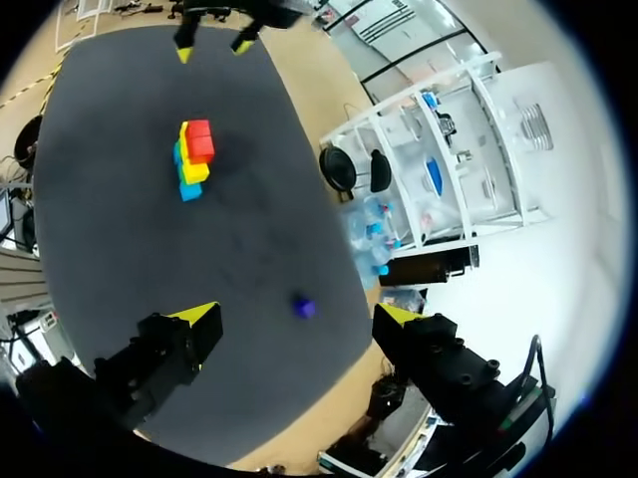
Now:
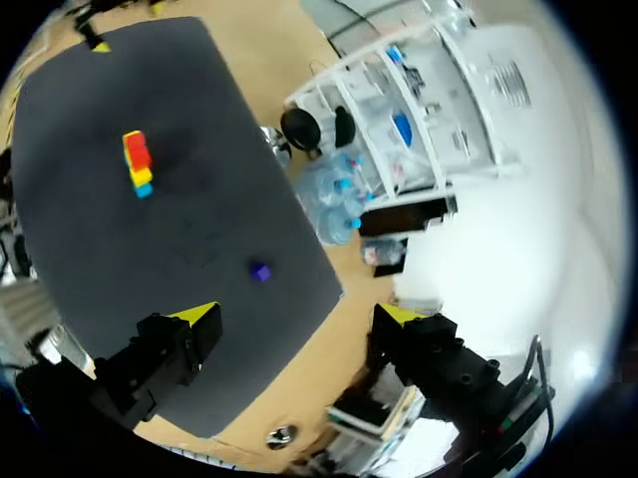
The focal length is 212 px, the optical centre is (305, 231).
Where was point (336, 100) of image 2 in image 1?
[372, 143]
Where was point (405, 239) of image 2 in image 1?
[424, 290]
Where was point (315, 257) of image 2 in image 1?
[357, 297]
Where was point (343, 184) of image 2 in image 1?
[374, 229]
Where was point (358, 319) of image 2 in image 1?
[370, 367]
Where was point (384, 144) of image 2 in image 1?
[415, 192]
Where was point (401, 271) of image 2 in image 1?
hidden
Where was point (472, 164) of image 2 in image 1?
[497, 213]
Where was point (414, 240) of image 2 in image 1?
[433, 291]
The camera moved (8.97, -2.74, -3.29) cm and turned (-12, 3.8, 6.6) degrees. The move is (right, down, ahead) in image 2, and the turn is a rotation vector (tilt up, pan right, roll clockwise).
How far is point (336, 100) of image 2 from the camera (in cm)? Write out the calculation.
In image 1: (372, 143)
Lens distortion: too large to triangulate
Depth by eye ≈ 137.3 cm
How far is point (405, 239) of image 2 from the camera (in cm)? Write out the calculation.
In image 1: (424, 290)
Lens distortion: too large to triangulate
Depth by eye ≈ 191.0 cm
